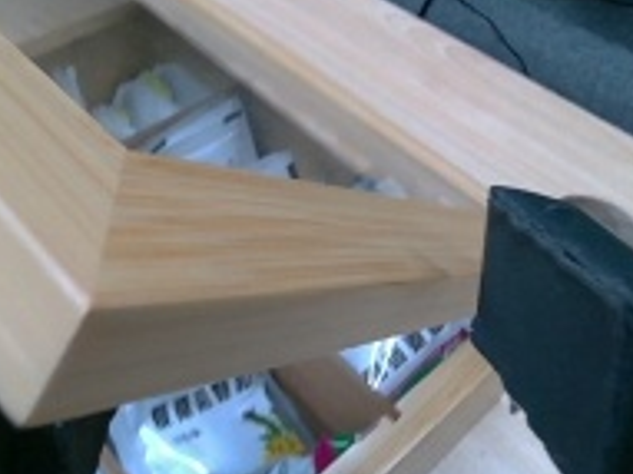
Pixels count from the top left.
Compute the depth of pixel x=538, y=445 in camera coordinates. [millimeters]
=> 295 mm
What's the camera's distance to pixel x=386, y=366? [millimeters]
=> 247 mm
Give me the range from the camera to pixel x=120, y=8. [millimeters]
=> 321 mm
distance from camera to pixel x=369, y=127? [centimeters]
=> 28.3 cm
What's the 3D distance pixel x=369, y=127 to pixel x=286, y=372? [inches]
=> 4.0 in
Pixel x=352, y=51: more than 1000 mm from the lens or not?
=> No
